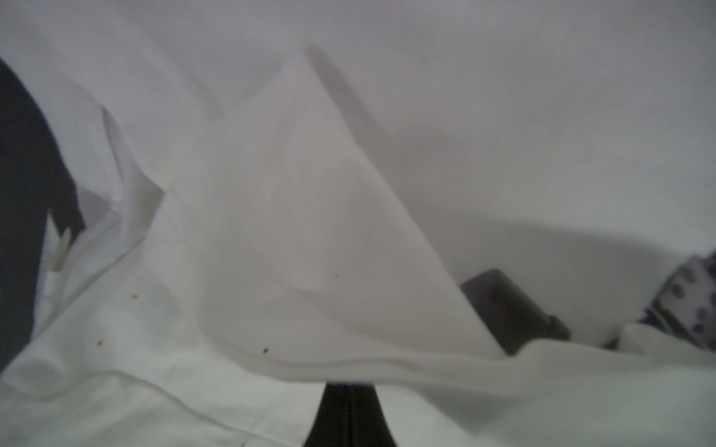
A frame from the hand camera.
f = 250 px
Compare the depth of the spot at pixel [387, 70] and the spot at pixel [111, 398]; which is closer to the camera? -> the spot at pixel [387, 70]
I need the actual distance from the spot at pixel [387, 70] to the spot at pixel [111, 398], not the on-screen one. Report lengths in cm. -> around 15.6 cm
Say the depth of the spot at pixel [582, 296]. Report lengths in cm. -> around 7.6 cm
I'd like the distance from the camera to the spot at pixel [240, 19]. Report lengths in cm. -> around 7.3 cm
